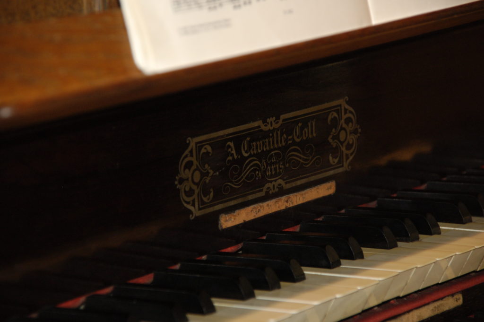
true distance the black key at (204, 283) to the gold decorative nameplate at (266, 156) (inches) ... 5.3
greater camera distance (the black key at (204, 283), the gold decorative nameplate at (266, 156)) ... gold decorative nameplate
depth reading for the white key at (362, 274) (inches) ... 26.2
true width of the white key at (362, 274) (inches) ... 1.0
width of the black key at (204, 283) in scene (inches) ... 0.4
